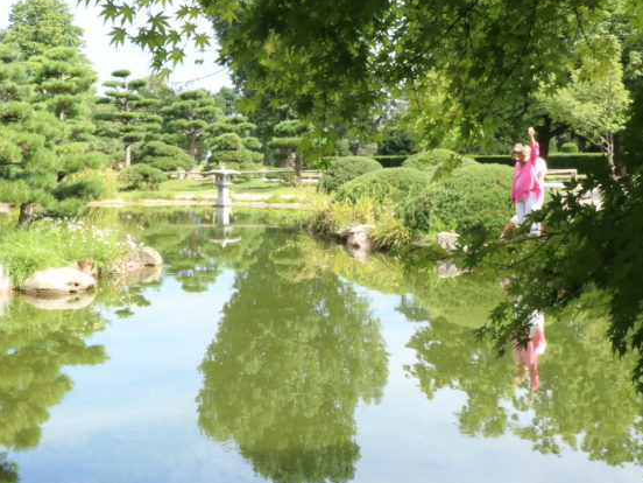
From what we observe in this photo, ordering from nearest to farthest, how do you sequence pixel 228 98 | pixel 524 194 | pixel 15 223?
pixel 524 194
pixel 15 223
pixel 228 98

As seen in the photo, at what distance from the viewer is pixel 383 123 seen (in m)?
3.52

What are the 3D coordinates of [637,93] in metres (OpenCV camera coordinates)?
(0.91, -0.43, 2.33)

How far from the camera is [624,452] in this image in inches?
194

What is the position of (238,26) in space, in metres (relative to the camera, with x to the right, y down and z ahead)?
(-0.29, -0.76, 2.64)

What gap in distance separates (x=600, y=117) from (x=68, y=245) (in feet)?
51.4

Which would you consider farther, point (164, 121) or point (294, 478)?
point (164, 121)

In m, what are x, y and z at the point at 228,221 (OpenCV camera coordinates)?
(-2.36, -0.52, 19.19)

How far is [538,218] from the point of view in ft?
7.68

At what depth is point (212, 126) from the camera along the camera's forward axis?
28751mm

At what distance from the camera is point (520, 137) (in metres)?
29.3

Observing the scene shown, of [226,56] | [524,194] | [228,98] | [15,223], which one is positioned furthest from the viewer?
[228,98]

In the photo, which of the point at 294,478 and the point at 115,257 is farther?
the point at 115,257

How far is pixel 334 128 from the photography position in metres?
3.40

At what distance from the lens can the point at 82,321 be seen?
7.86 metres

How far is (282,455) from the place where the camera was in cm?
468

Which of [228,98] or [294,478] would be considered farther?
[228,98]

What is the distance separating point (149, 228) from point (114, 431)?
12.6 meters

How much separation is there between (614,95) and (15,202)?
52.1ft

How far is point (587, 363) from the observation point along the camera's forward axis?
6.80m

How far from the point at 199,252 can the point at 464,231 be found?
11147mm

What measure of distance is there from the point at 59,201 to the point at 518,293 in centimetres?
1055

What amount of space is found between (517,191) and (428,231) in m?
3.96
